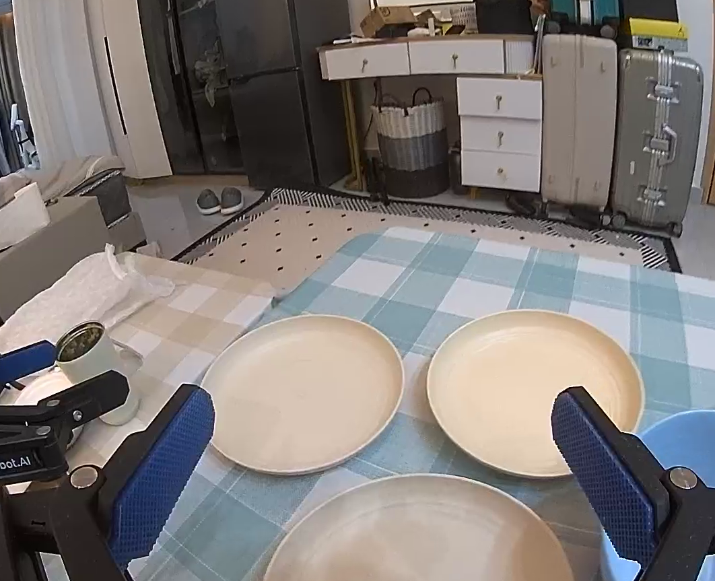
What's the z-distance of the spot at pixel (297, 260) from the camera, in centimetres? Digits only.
168

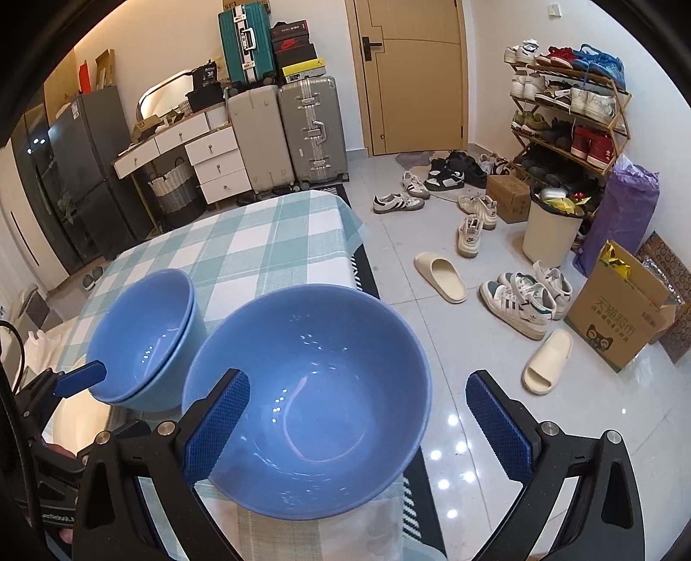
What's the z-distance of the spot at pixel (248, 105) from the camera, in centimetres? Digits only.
123

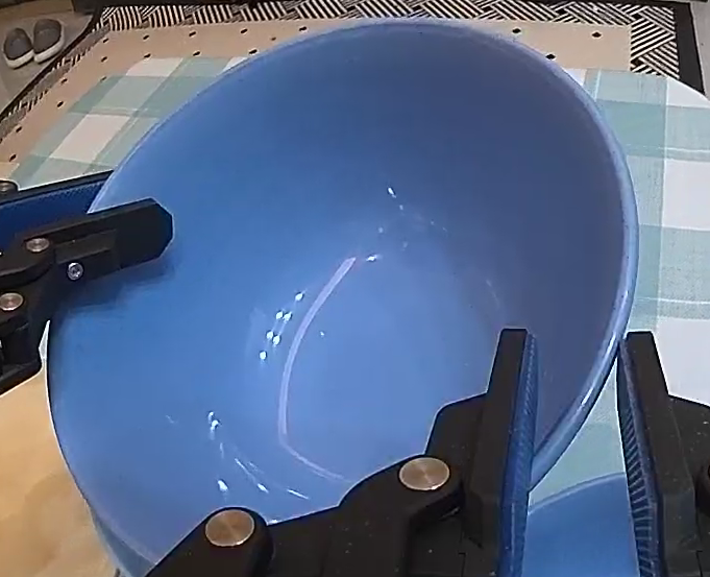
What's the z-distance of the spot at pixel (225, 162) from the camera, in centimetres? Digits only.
22

